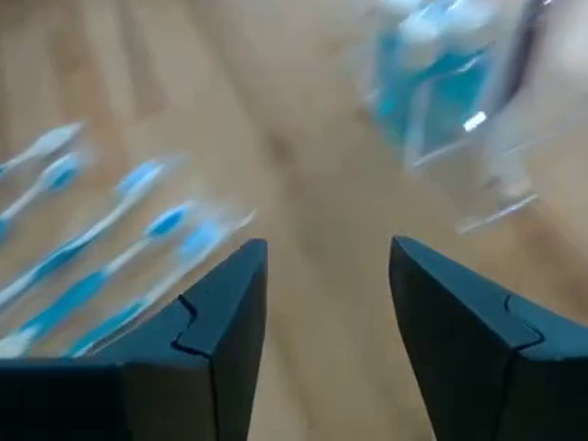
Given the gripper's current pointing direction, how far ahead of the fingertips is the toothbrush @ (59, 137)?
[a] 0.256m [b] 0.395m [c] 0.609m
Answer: a
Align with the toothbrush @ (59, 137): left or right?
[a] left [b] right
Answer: a
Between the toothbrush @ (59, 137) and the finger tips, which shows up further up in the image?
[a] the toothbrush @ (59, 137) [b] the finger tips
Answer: a
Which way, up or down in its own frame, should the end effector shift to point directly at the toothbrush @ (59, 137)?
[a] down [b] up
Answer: a
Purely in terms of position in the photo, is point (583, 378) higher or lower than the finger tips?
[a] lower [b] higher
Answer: a
